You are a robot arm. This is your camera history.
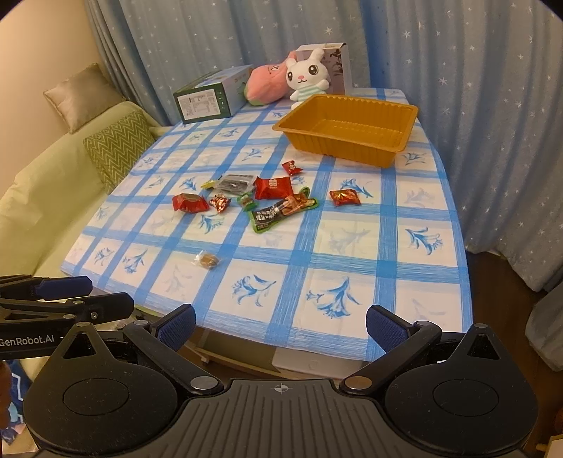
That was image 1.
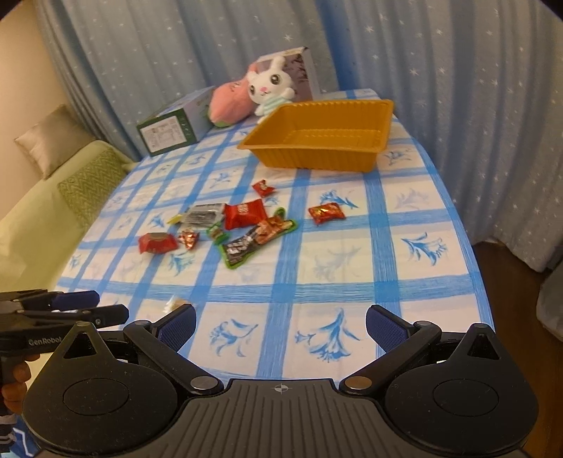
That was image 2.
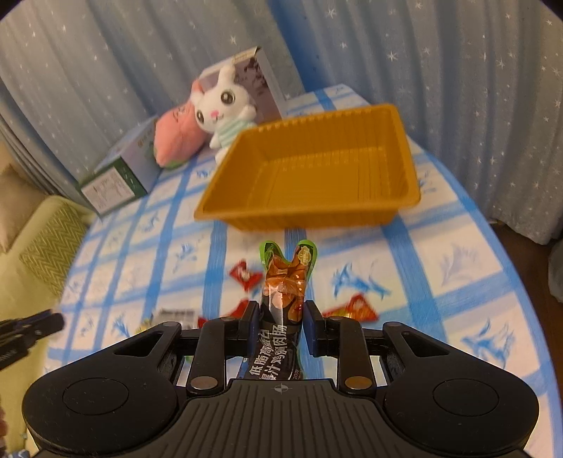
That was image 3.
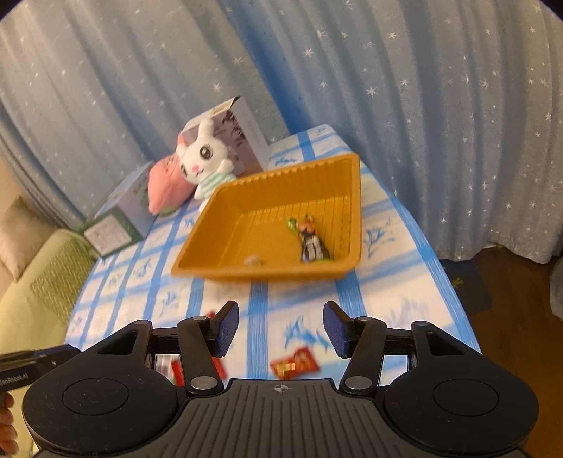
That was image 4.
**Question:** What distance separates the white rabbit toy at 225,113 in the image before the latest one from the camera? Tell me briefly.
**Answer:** 17.6 in.

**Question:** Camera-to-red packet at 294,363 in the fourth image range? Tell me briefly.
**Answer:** Estimated at 10.2 in.

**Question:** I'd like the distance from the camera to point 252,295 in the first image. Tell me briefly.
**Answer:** That's 13.6 in.

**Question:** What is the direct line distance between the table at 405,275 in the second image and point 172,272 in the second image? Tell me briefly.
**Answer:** Estimated: 13.0 in.

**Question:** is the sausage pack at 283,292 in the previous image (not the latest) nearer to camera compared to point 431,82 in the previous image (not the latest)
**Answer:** yes

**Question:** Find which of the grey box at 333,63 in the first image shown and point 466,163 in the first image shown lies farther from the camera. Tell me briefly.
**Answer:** Point 466,163 in the first image shown.

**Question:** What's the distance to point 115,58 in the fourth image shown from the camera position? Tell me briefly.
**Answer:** It's roughly 22.4 in from the lens.

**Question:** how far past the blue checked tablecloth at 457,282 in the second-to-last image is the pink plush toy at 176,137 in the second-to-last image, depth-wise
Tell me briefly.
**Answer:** That's about 12.7 in.

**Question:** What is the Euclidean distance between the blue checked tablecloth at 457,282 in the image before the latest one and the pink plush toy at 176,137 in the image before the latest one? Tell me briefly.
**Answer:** The distance is about 23.8 in.

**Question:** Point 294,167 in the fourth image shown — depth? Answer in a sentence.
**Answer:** Point 294,167 in the fourth image shown sits about 16.7 in away.

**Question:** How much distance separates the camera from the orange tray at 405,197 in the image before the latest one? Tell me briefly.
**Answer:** It's 9.3 in away.

